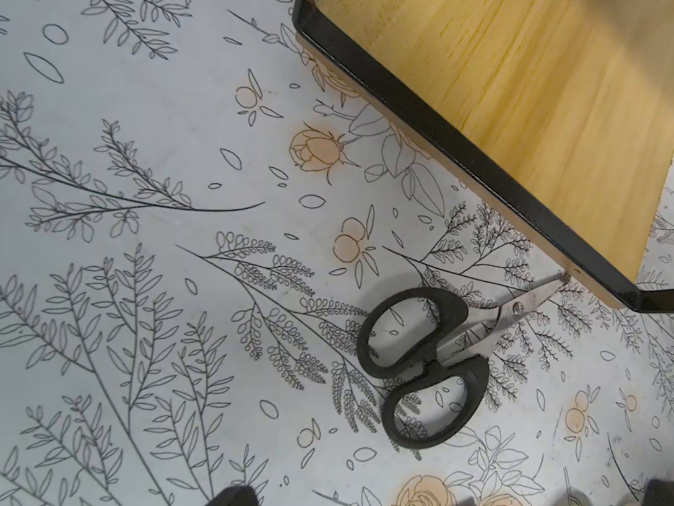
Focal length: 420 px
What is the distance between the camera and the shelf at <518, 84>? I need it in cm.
19.0 cm
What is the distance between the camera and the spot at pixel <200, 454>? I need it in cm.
14.8 cm
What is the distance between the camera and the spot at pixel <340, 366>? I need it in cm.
16.3 cm
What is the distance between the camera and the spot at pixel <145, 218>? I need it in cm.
15.6 cm
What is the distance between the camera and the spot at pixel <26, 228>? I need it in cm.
14.9 cm
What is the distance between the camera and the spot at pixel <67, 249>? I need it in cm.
15.0 cm
